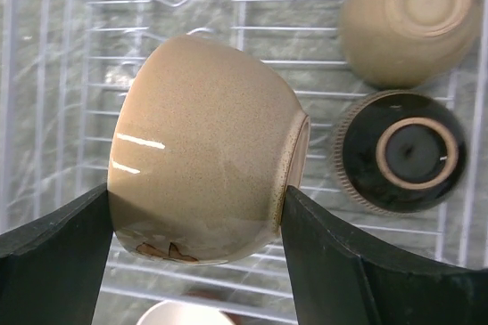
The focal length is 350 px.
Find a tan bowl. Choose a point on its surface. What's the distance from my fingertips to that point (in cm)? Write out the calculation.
Where the fingertips would meet: at (196, 192), depth ≈ 14.9 cm
Tan bowl: at (207, 168), depth ≈ 12.6 cm
Forward = object depth - fingertip depth = 12.6 - 14.9 = -2.3 cm
Right of the fingertips ≈ 0.5 cm
Down from the fingertips ≈ -1.1 cm
Straight-line distance = sqrt(forward^2 + right^2 + down^2) = sqrt((-2.3)^2 + 0.5^2 + (-1.1)^2) = 2.6 cm
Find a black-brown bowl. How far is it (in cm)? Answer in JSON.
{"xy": [399, 151], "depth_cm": 25.8}
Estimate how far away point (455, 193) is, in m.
0.325
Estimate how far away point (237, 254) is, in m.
0.140
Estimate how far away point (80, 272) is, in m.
0.110
